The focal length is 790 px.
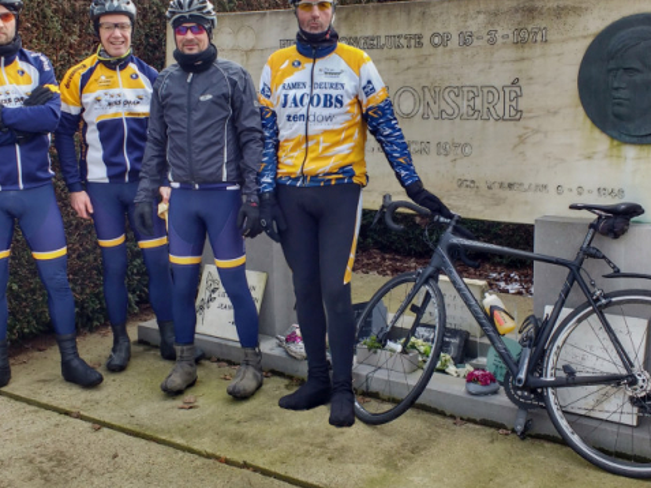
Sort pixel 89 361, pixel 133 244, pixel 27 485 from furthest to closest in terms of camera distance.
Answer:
pixel 133 244 > pixel 89 361 > pixel 27 485

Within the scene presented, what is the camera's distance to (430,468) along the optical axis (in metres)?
3.48

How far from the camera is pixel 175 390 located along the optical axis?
4363 mm

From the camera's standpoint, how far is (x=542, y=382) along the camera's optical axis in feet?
11.8

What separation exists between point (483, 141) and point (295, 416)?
1.78m

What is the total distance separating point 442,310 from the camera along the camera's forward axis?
12.5ft

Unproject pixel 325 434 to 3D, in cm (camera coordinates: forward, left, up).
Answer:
(384, 0, -92)

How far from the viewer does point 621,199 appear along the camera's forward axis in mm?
3901

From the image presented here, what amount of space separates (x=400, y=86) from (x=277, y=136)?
3.32ft

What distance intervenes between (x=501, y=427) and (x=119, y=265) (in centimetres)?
244

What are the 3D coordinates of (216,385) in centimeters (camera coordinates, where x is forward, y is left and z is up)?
(454, 63, -81)

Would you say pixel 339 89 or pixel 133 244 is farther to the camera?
pixel 133 244

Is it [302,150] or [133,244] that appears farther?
[133,244]

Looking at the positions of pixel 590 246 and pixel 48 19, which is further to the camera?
pixel 48 19

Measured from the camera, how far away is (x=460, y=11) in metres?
4.33

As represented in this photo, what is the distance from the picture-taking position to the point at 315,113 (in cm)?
382

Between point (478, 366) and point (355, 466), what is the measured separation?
1201 mm

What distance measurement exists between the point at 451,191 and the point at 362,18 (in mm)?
1201

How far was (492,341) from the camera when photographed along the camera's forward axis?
3830 mm

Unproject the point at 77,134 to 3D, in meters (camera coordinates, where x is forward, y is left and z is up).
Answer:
(5.53, 1.77, 0.78)

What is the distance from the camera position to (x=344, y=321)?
3.93 metres

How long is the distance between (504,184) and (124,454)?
237cm

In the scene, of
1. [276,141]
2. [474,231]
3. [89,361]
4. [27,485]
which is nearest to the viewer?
[27,485]
